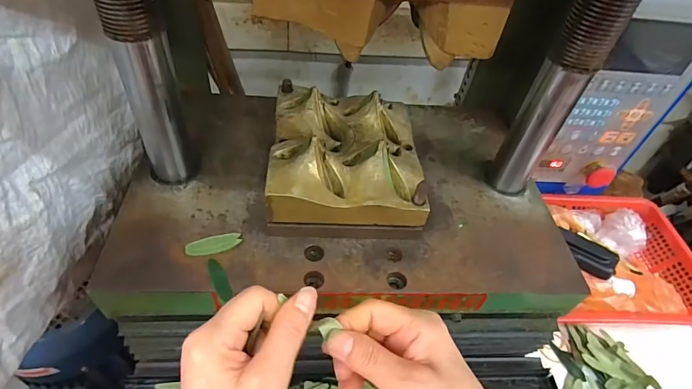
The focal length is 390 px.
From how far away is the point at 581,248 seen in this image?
57.4cm

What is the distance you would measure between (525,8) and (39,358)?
0.81 m

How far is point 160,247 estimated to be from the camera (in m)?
0.40

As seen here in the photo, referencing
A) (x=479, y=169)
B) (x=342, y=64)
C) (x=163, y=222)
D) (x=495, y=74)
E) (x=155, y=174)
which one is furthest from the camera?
(x=342, y=64)

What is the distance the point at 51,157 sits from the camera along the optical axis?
404 millimetres

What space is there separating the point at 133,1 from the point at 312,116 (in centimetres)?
20.2

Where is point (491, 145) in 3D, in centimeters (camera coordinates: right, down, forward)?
(21.2, -7.1, 57.2)

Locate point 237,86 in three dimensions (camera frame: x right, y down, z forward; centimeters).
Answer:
(-17.4, -17.4, 63.5)

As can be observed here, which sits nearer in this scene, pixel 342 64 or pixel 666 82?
pixel 666 82

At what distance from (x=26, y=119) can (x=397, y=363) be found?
1.277ft

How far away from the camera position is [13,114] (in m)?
0.35

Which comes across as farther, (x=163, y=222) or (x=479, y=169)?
(x=479, y=169)

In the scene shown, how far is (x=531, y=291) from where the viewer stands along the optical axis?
1.353 feet

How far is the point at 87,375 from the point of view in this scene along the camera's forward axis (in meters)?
0.61

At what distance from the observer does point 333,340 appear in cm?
24.1

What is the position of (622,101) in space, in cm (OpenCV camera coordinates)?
(37.4, -12.6, 53.3)

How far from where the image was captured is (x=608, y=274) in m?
0.54

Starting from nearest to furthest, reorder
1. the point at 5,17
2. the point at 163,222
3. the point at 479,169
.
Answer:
the point at 5,17 < the point at 163,222 < the point at 479,169

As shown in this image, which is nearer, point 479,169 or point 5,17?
point 5,17

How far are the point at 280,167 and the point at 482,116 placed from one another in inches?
14.60

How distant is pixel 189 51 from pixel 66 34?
0.21 metres

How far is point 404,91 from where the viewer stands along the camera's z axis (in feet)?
3.31

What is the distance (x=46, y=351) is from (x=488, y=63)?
74.1 centimetres
